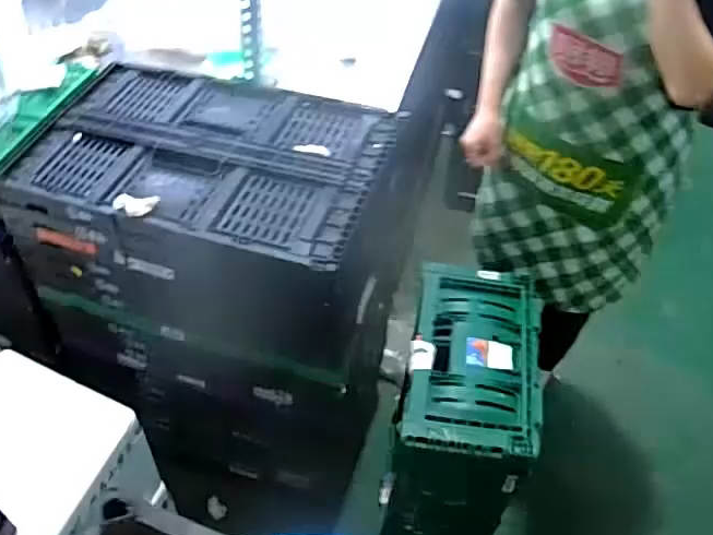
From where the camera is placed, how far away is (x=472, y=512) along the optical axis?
1272 mm

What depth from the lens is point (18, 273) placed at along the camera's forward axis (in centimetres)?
121.1

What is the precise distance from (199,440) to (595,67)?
110.0cm

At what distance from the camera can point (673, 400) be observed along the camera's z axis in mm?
2190

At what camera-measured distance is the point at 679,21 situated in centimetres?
78.0

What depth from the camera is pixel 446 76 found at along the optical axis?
240.6cm

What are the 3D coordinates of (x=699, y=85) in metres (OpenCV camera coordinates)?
(0.482, -0.253, 0.826)

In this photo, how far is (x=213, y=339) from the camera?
112.2cm

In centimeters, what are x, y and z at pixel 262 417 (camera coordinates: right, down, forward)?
(-18.9, 30.4, 132.7)

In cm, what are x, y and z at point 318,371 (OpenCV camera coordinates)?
(-6.2, 17.1, 108.4)

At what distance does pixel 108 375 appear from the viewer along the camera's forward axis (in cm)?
140.6

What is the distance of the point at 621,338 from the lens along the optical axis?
2.347m

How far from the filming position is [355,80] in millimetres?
1375
